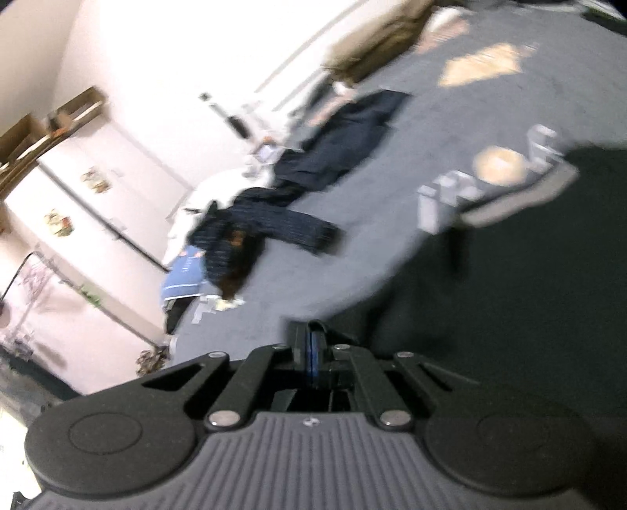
[request] How far does the camera sit from point (212, 105) in inches?
[reply] Approximately 67.4 in.
[request] quick q: point (290, 73) under 20 in from the cam? True or false?
[reply] false
[request] Which of the shirt located at (529, 283) and point (536, 141) is the camera farther from?
[reply] The farther one is point (536, 141).
